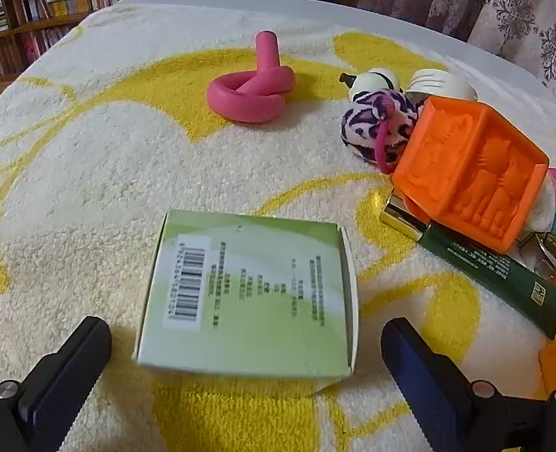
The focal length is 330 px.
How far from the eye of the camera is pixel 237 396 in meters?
0.10

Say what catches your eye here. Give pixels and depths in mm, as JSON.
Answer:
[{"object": "red-orange moulded rubber cube", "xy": [473, 180], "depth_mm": 117}, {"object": "flat pale-green cardboard box", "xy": [249, 292], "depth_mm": 77}, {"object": "white-and-yellow terry towel", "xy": [81, 180], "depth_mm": 145}, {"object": "knotted pink foam tube", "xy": [249, 89], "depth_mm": 182}, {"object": "dark green long carton", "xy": [492, 271], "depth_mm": 134}]

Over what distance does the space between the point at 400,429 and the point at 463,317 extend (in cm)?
6.2

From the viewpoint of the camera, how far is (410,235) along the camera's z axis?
0.15m

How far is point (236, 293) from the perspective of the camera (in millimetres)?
77

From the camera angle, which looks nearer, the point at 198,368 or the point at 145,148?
the point at 198,368

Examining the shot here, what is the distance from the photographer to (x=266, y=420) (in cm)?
9.7

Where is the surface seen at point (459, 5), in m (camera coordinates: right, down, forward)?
(0.393, -0.451, 0.491)

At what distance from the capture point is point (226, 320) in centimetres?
7.2

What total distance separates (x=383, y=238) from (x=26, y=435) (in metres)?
0.16

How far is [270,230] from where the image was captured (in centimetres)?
8.9

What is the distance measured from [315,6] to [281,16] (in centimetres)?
10.1

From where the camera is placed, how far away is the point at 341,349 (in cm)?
7.2

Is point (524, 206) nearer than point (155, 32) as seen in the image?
Yes

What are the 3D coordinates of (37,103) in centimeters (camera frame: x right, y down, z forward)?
(-17.2, -9.0, 17.8)

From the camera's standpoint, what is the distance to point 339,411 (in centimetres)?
10.2

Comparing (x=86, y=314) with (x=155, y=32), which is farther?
(x=155, y=32)

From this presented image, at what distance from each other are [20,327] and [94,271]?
0.04 m
